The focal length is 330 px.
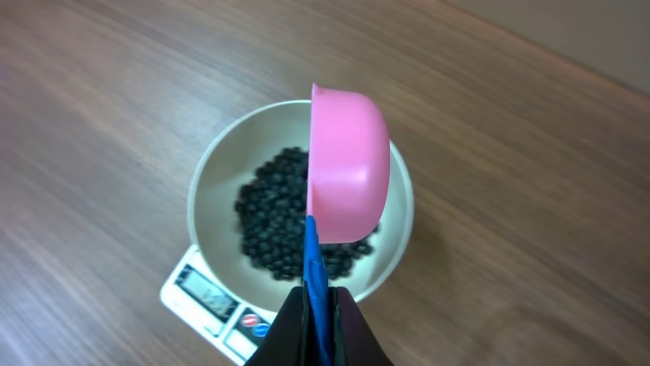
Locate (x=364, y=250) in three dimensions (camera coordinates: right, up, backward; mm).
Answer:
(37, -59, -287)

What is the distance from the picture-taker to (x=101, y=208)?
1.197 ft

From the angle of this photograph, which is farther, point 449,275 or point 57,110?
point 57,110

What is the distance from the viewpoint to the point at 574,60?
1.250 ft

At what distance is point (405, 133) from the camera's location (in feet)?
1.215

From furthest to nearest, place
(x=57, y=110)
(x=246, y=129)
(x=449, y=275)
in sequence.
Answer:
1. (x=57, y=110)
2. (x=449, y=275)
3. (x=246, y=129)

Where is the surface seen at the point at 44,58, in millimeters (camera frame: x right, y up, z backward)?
(-366, 163, -431)

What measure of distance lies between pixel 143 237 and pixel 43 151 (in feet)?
0.573

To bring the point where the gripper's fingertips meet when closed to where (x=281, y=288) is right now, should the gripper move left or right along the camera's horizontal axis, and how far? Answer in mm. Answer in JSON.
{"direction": "left", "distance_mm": 33}

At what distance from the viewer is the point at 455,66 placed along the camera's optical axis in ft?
1.285

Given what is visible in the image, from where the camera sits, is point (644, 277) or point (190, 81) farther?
point (190, 81)

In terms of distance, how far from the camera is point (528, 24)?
395mm

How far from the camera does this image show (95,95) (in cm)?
40.9

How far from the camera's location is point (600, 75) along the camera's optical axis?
376mm

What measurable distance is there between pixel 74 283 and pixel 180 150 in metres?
0.175

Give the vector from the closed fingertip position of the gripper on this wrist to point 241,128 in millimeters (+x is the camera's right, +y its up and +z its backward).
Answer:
(-66, 79, -177)

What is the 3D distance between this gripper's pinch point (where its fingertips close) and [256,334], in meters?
0.237

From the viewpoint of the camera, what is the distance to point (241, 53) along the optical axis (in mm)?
416

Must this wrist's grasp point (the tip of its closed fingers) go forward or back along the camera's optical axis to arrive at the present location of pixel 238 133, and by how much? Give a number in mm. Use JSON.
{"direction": "forward", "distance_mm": 179}

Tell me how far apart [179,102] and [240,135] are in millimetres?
173

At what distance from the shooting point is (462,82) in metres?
0.385

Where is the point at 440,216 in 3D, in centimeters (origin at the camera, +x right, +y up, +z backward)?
(12.3, -3.5, -34.1)

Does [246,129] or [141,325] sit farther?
[141,325]

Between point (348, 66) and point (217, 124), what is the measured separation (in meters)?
0.172

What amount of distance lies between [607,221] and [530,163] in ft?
0.298

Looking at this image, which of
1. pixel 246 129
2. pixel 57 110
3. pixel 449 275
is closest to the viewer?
pixel 246 129

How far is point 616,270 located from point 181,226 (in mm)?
441
